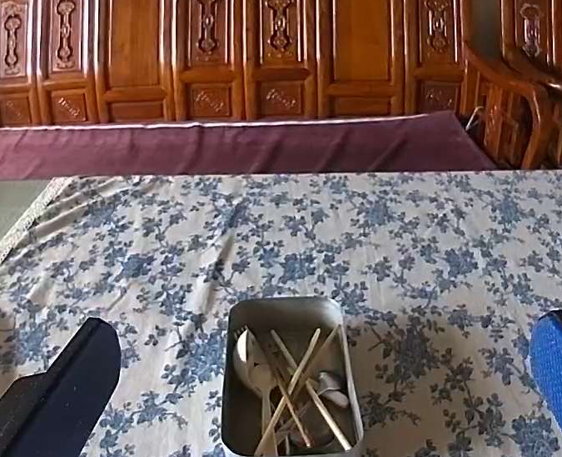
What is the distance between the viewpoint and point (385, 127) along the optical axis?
4.714ft

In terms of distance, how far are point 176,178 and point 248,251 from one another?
0.925 ft

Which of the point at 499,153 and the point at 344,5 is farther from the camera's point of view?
the point at 344,5

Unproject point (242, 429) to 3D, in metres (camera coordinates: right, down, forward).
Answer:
(-0.040, 0.199, 0.481)

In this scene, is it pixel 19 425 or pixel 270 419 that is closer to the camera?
pixel 19 425

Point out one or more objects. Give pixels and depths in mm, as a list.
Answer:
- spoon (255, 359): 528 mm
- metal tin (292, 390): 487 mm
- flowered tablecloth (453, 276): 675 mm

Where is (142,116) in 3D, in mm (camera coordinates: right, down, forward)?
(-444, -347, 1563)

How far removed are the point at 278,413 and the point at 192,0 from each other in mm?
1343

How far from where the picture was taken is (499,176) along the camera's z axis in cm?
92.1

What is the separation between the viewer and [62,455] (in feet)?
0.294

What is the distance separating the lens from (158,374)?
547 millimetres

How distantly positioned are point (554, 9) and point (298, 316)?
4.665 feet

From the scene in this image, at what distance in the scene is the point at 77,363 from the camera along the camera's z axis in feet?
0.325

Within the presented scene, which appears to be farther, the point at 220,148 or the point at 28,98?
the point at 28,98

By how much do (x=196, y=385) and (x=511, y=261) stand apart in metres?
0.470

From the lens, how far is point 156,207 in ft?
2.819

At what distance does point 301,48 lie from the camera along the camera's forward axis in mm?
1476

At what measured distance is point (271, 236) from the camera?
30.75 inches
